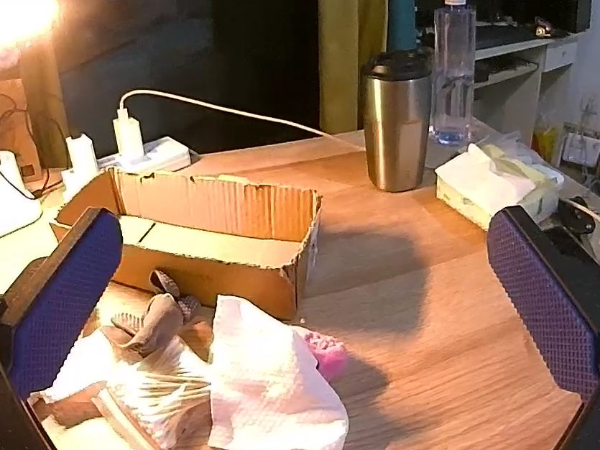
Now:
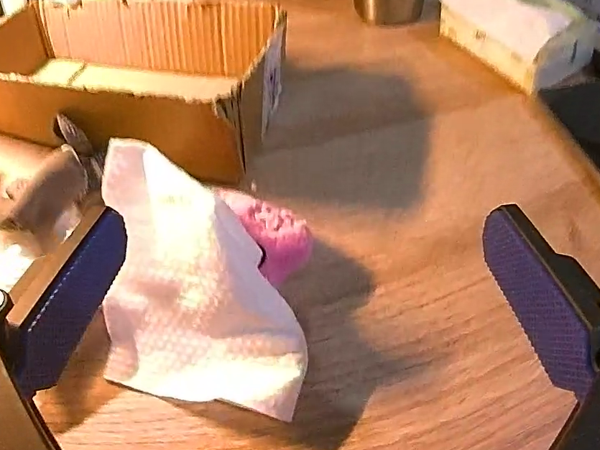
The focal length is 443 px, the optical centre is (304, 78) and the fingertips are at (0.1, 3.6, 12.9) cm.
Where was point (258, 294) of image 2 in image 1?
[317, 386]
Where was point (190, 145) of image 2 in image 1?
[261, 295]
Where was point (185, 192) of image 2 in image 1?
[270, 326]
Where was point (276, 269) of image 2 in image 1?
[326, 373]
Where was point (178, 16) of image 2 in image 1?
[236, 194]
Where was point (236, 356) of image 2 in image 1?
[302, 424]
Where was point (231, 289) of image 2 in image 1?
[302, 383]
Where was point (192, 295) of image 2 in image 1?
[275, 389]
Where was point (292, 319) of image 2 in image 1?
[338, 401]
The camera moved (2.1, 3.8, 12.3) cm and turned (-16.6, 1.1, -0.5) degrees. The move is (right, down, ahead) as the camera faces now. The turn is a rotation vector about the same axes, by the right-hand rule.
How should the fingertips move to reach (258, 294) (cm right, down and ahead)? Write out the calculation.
In image 1: (317, 386)
Lens distortion: too large to triangulate
Estimated depth ≈ 16.0 cm
Right of the camera ≈ -1.8 cm
Down from the camera ≈ 8.6 cm
Offset = (right, down, depth) - fingertips = (-1.8, 8.6, 16.0) - (0.1, 3.6, 12.9) = (-1.9, 5.0, 3.1) cm
If I closed now, would that point be between the fingertips? no
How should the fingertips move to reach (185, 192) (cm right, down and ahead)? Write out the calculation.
In image 1: (270, 326)
Lens distortion: noticeable, but triangulation still works here
With the camera's turn undone = (270, 326) rotated by (16.6, -1.1, 0.5) degrees = (264, 177)
Shift in x = 264 - 185 = 79 px
Pixels from centre = 264 - 304 = -40 px
Depth = (focal length * move right - pixels from centre * move ahead) / shift = (443 * 2.1 - (-40) * 12.3) / 79 = (930.3 - (-492)) / 79 = 1422.3 / 79 = 18.0 cm
Right of the camera ≈ -5.1 cm
Down from the camera ≈ 4.8 cm
Offset = (right, down, depth) - fingertips = (-5.1, 4.8, 18.0) - (0.1, 3.6, 12.9) = (-5.2, 1.2, 5.1) cm
If I closed now, would that point be between the fingertips? no
